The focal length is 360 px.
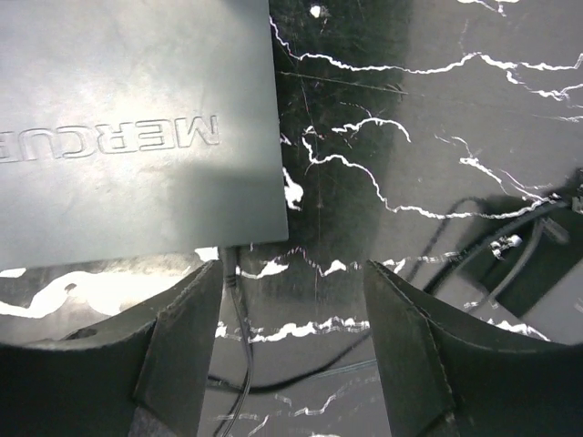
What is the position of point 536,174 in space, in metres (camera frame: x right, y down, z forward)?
(0.132, -0.026, 0.193)

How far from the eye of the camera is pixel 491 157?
18.7 centimetres

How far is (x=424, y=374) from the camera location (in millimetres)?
81

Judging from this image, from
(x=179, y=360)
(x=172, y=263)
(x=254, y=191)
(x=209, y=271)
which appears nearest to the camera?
(x=179, y=360)

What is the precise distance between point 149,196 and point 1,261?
67 millimetres

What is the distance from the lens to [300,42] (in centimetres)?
16.1

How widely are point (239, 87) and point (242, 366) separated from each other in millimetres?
147

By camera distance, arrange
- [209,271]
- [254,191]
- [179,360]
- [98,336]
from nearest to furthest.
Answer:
[98,336] → [179,360] → [209,271] → [254,191]

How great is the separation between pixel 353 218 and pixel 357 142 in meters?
0.039

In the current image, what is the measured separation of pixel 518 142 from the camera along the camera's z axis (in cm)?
18.7

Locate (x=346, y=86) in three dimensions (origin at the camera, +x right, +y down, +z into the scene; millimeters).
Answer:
(24, -65, 169)

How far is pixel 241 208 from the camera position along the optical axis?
5.99 inches

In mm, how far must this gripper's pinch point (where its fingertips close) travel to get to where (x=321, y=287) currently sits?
49

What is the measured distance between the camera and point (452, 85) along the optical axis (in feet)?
0.573

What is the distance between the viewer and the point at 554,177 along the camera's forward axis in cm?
19.5

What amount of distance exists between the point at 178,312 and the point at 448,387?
6.7 cm

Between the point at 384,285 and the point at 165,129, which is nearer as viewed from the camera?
the point at 384,285

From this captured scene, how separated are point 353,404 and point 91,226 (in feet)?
0.580

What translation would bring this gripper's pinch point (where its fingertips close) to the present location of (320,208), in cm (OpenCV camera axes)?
(1.5, -2.6, 3.3)

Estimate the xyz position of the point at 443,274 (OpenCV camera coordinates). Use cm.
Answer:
(8.4, 2.9, 20.1)

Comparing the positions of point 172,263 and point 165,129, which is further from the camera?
point 172,263

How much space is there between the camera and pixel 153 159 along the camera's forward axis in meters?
0.142

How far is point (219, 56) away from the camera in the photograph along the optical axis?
13.6cm

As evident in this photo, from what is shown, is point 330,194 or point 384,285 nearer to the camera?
point 384,285

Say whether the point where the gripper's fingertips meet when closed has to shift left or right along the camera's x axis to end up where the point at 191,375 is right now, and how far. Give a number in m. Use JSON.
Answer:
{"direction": "left", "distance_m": 0.030}

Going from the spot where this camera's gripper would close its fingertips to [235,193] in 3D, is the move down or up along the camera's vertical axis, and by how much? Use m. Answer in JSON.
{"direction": "up", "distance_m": 0.032}
